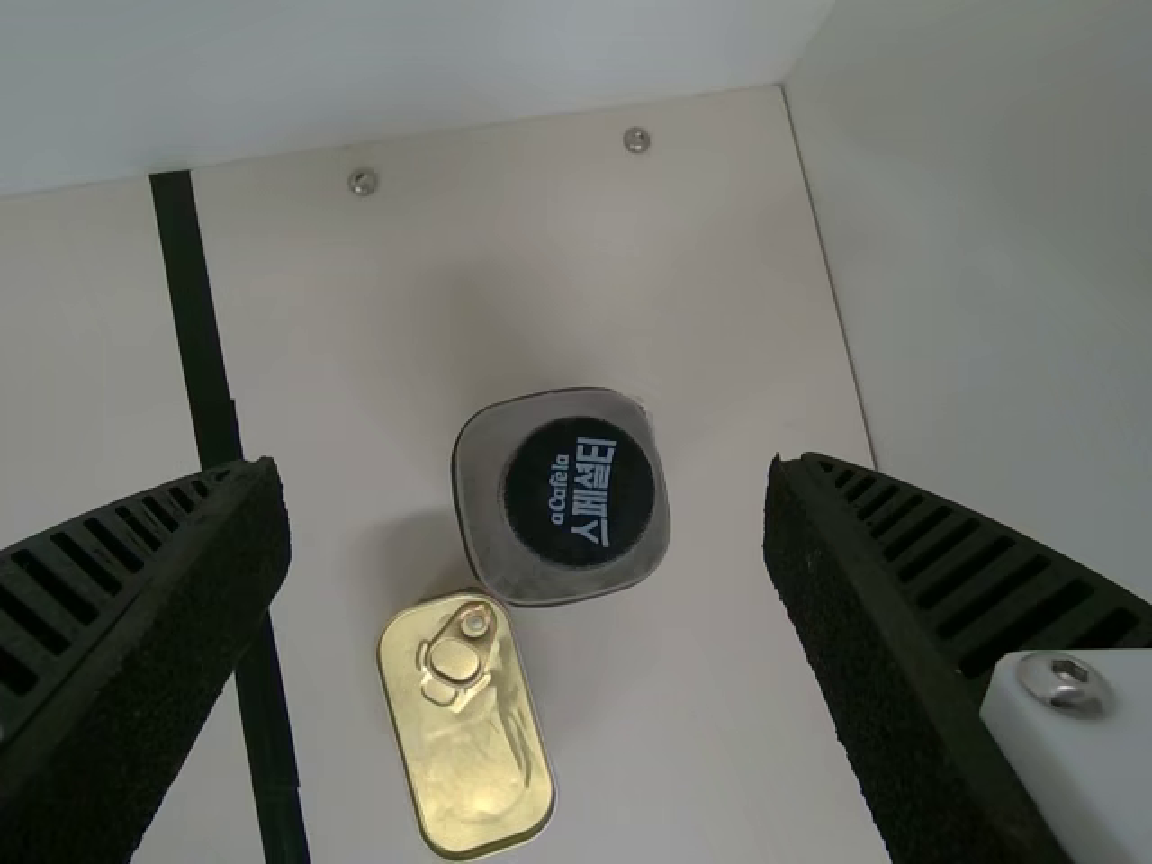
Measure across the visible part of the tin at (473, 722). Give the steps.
Real size ≈ 5.4 cm
Opposite edges: (398, 742), (532, 708)
Apparent size = sqrt((532 - 398)^2 + (742 - 708)^2) = 138 px
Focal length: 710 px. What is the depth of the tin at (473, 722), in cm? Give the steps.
Depth = focal length * real size / apparent size = 710 * 5.4 / 138 = 27.8 cm
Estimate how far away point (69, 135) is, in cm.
29.4
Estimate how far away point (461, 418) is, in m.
0.337
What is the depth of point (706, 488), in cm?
34.6
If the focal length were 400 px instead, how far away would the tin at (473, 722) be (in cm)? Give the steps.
Depth = focal length * real size / apparent size = 400 * 5.4 / 138 = 15.7 cm
